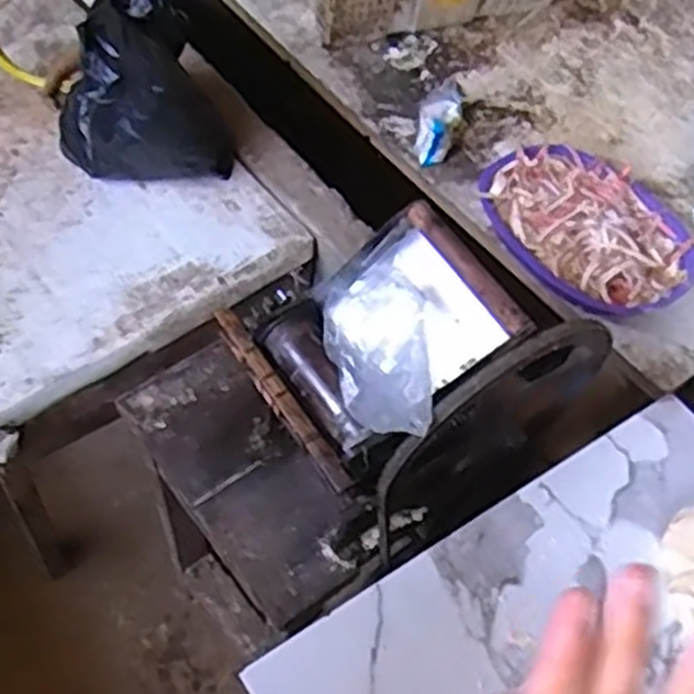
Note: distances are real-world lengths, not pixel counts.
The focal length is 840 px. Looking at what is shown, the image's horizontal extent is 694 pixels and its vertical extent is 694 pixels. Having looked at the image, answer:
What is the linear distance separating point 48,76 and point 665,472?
1138 millimetres

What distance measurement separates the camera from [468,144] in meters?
1.318

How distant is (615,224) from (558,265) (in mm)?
89

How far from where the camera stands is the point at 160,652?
1.454 m

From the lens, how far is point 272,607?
918 mm

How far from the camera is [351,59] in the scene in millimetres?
1422

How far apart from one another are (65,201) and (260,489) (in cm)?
55.3

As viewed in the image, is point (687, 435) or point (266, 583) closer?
point (687, 435)

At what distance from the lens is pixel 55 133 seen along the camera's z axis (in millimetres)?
1280

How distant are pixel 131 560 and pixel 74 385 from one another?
549mm

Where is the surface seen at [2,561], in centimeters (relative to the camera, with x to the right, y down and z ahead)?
(-63.3, 39.5, 148.8)

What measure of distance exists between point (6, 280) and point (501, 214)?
687mm

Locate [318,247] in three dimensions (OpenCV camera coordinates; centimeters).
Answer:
(-4.3, -14.7, 126.2)

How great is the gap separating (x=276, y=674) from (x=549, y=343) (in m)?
0.349

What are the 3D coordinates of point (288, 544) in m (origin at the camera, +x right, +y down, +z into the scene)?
(-0.067, 0.224, 0.946)

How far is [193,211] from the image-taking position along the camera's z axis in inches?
49.01

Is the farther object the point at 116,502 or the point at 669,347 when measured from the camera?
the point at 116,502

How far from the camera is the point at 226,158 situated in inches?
52.47

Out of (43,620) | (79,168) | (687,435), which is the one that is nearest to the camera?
(687,435)

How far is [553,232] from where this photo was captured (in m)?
1.150

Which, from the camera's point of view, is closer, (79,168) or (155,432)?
(155,432)

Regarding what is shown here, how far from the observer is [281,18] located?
4.945 ft

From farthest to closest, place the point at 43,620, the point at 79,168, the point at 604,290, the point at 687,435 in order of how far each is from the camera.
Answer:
the point at 43,620
the point at 79,168
the point at 604,290
the point at 687,435
